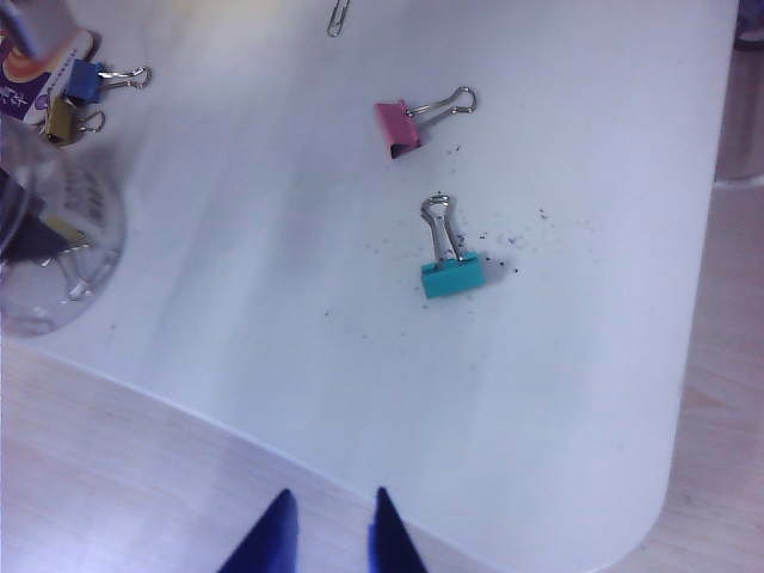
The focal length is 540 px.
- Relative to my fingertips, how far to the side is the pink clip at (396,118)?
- Right 0.3 inches
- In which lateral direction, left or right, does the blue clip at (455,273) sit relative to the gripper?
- Right
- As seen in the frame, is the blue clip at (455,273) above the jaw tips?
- Yes
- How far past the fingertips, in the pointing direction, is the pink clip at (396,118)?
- 8.0 inches
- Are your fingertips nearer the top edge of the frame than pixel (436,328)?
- No
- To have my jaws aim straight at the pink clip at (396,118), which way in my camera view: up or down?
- Up
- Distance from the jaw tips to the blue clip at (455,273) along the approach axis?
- 5.3 inches
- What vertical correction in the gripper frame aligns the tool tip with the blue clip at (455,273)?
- Down 1.3 inches
